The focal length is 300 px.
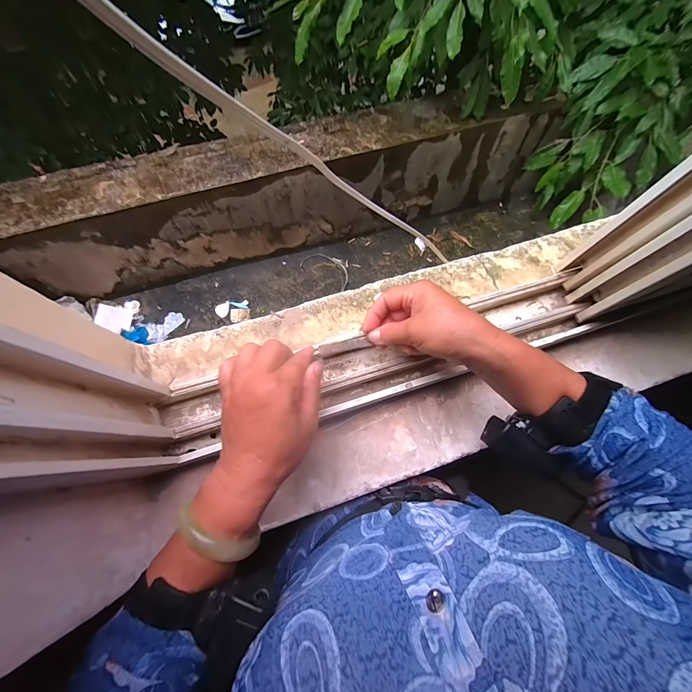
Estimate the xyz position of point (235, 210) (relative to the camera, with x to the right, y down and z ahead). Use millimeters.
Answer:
(-459, -561, 1251)

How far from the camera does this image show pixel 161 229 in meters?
1.22

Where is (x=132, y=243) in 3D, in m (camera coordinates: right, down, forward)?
(-0.868, -0.418, 1.230)

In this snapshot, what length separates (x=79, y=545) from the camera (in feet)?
0.74

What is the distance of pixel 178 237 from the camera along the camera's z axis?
4.157 feet

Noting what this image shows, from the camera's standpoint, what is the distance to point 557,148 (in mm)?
1401

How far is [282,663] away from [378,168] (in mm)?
1505

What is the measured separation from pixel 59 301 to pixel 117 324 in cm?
21.8

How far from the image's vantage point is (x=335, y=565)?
0.789 feet

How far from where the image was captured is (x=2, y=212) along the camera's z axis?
1.08m

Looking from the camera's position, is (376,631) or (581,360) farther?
(581,360)

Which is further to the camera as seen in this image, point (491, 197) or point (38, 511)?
point (491, 197)

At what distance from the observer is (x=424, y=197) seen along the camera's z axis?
1.61 metres

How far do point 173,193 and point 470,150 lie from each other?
132.1 cm

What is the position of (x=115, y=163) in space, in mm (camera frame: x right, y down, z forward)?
(-892, -705, 1171)

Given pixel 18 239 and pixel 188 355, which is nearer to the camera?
pixel 188 355

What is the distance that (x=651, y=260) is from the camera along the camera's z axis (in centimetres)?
30.1

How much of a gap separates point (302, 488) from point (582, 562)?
0.24 metres

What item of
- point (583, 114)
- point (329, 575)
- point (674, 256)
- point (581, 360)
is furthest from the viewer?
point (583, 114)

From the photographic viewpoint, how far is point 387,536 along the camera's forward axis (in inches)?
10.18

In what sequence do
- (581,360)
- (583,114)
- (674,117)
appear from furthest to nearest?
1. (583,114)
2. (674,117)
3. (581,360)

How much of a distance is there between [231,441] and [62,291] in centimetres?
158.2

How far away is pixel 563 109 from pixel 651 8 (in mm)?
403
